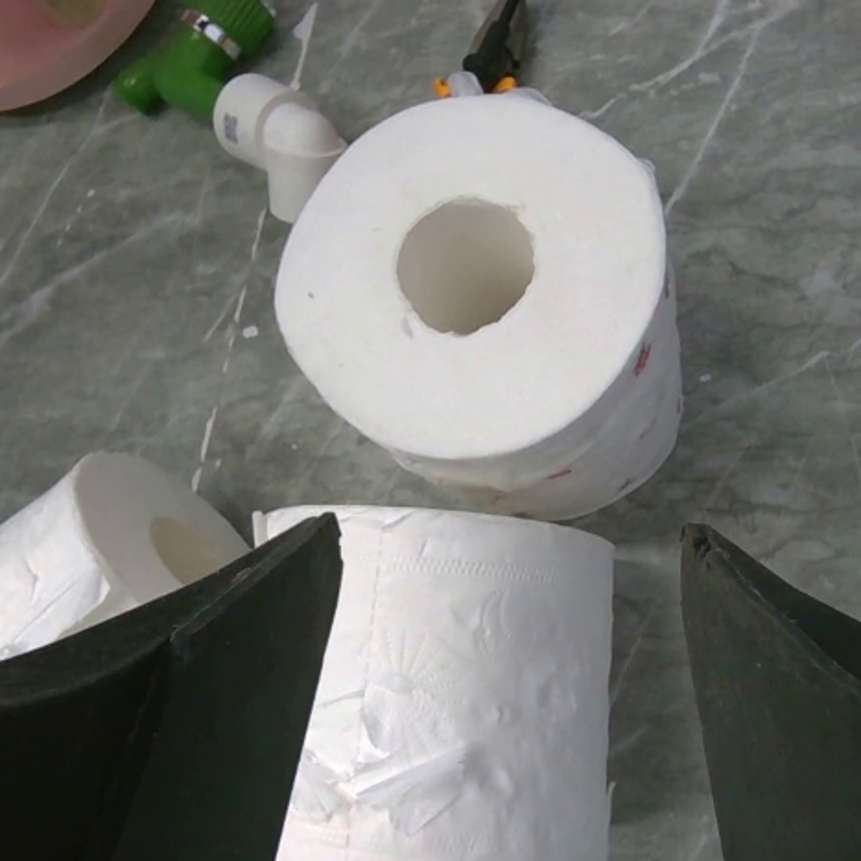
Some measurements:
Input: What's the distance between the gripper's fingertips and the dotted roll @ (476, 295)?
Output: Approximately 4.5 in.
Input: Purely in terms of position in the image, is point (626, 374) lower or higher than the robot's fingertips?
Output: Higher.
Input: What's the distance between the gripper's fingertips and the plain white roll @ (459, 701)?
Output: Approximately 2.8 in.
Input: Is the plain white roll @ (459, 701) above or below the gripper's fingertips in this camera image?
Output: Below.
